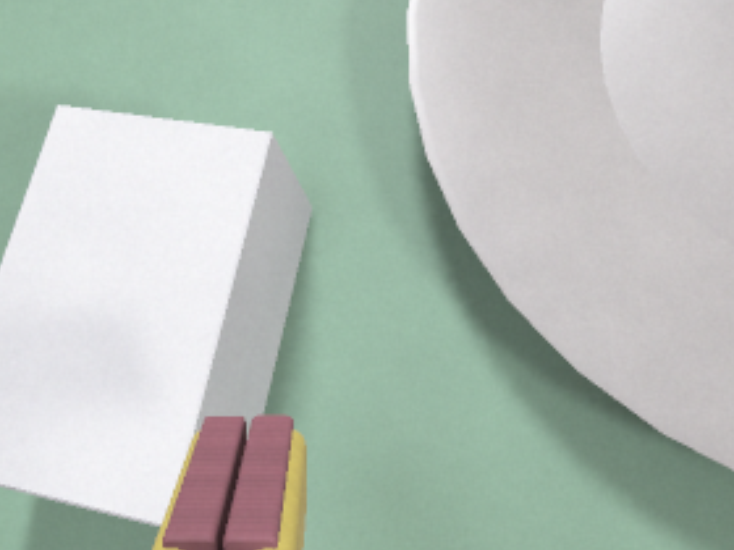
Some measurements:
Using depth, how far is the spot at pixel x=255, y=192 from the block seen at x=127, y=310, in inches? ~1.5 inches
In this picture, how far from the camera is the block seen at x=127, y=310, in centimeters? ~20.0 centimeters
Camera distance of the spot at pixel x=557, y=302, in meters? ~0.221 meters
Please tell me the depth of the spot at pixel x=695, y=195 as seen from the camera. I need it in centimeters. ~23.9 centimeters
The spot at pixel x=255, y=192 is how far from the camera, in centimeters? ~20.4 centimeters
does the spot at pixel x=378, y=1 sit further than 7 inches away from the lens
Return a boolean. True
